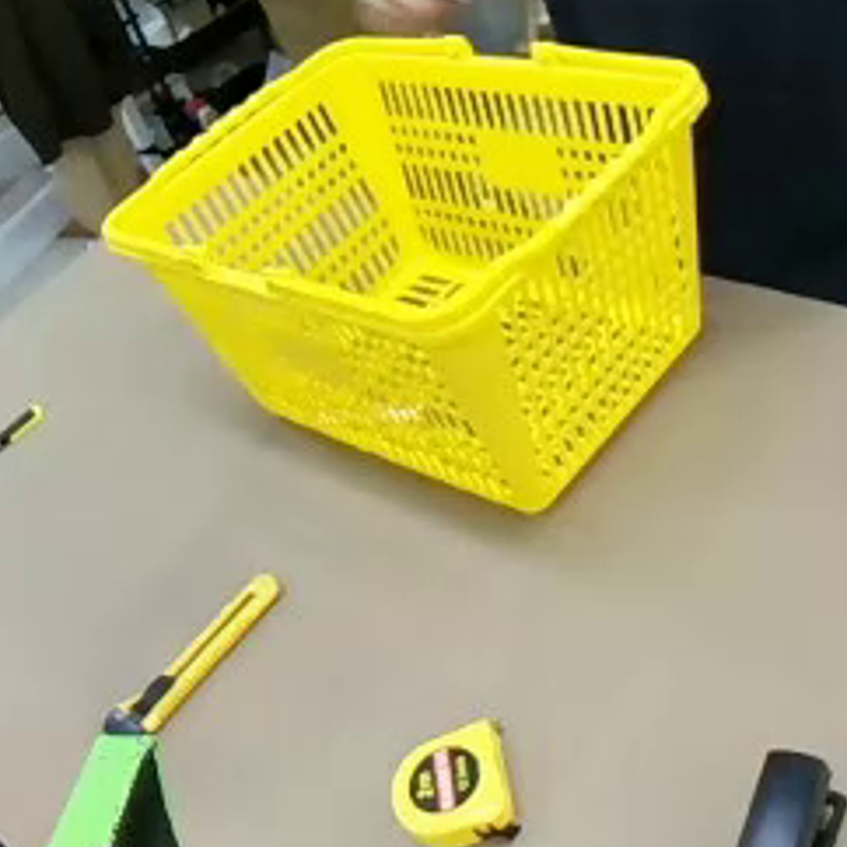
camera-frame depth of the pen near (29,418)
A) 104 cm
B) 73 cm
A
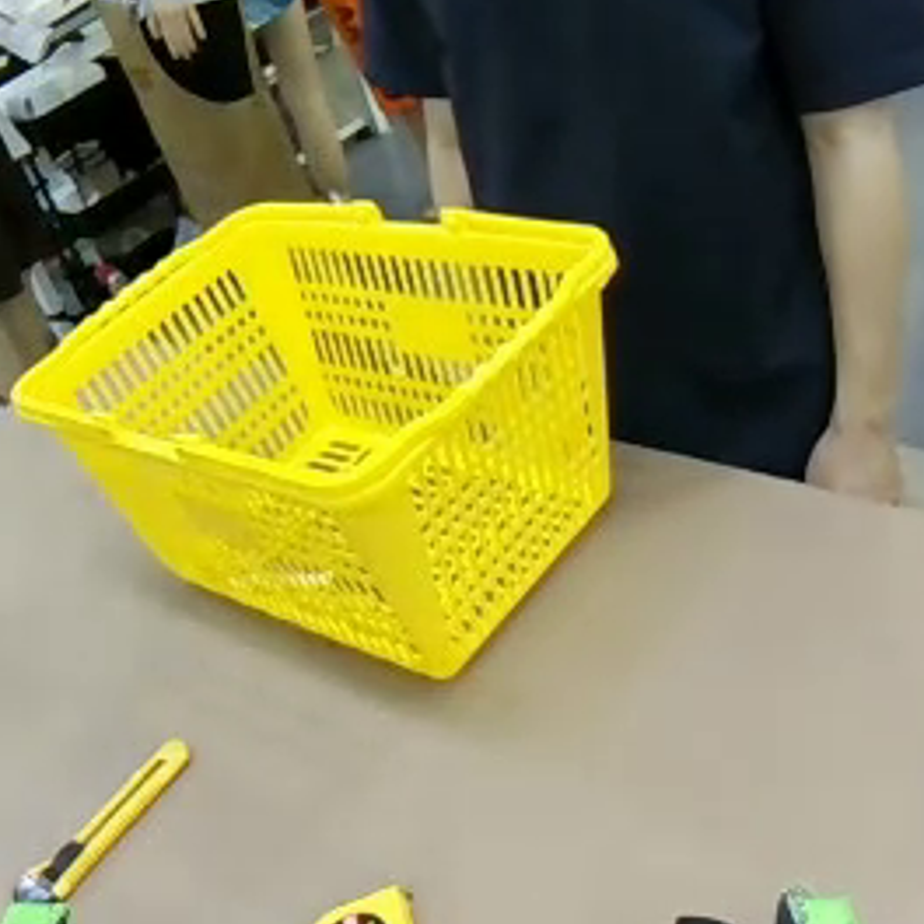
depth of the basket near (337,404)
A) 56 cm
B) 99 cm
B
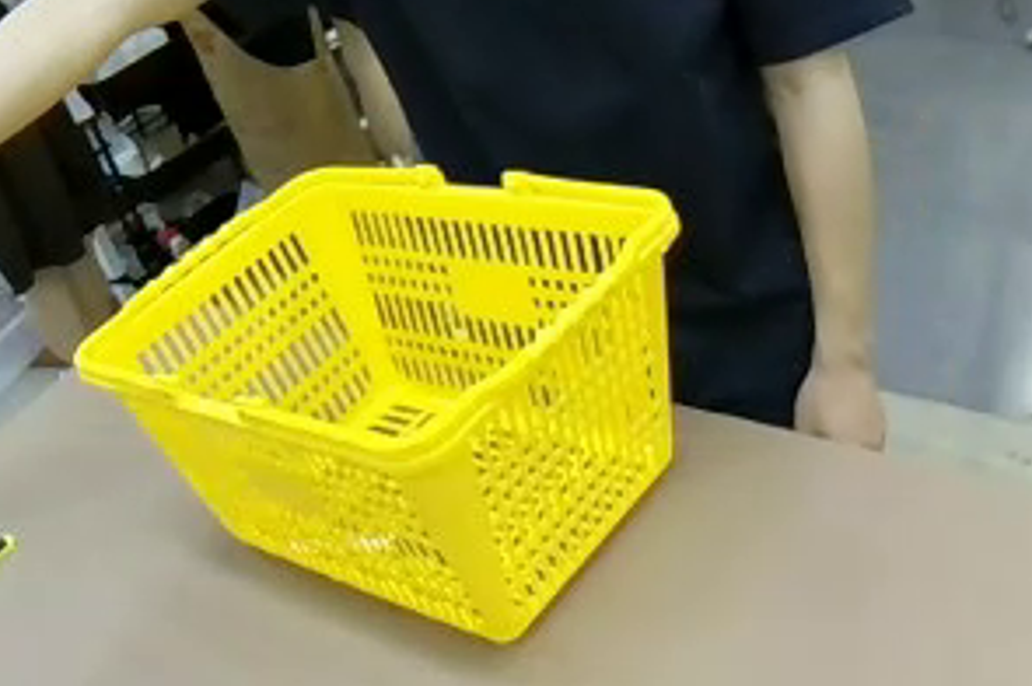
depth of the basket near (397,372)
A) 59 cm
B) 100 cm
B
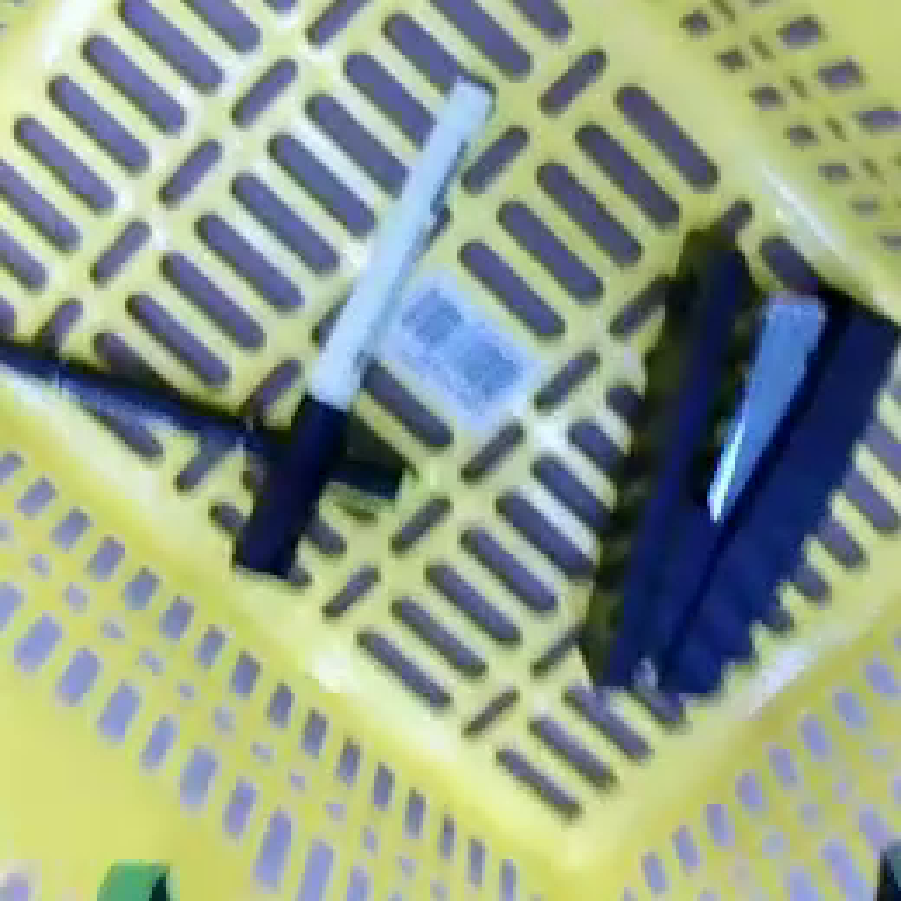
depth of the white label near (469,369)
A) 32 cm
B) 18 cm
A
